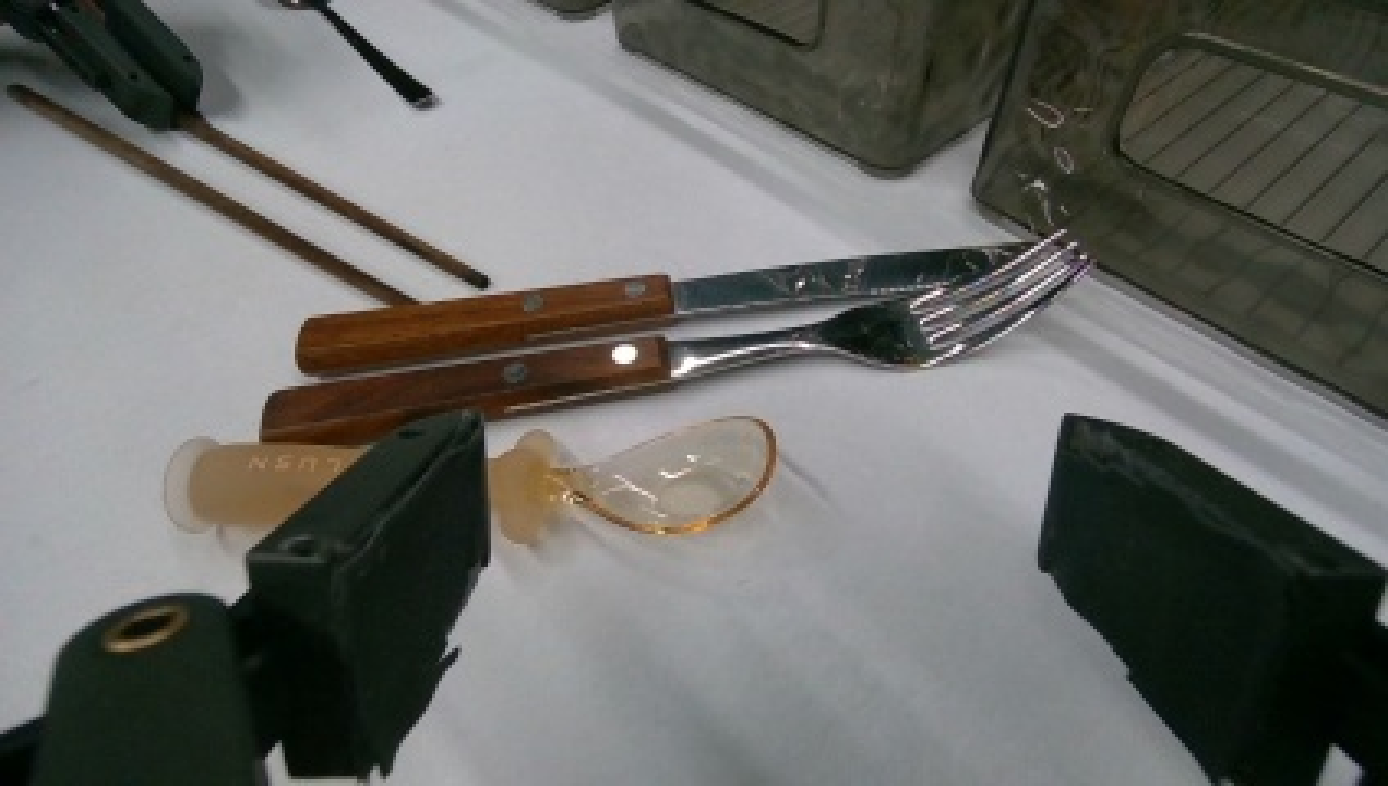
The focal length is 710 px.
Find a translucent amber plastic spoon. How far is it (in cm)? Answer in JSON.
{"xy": [692, 476], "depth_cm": 15.7}
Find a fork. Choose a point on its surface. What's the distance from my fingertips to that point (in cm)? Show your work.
Where the fingertips would meet: at (750, 434), depth: about 11.2 cm
Fork: at (918, 332), depth: about 17.8 cm
Forward = object depth - fingertip depth = 17.8 - 11.2 = 6.6 cm
Right of the fingertips: about 4.8 cm
Down from the fingertips: about -2.2 cm
Straight-line distance = sqrt(forward^2 + right^2 + down^2) = sqrt(6.6^2 + 4.8^2 + (-2.2)^2) = 8.5 cm
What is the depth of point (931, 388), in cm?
17.1
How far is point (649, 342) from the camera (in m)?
0.174
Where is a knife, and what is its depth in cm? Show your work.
Pixel: (450, 329)
Edge pixels: (295, 348), (999, 260)
Span in pixels = sqrt((999 - 295)^2 + (348 - 260)^2) = 709 px
Physical span: about 18.6 cm
Depth = focal length * physical span / span in pixels = 710 * 18.6 / 709 = 18.6 cm
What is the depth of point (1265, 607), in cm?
6.4
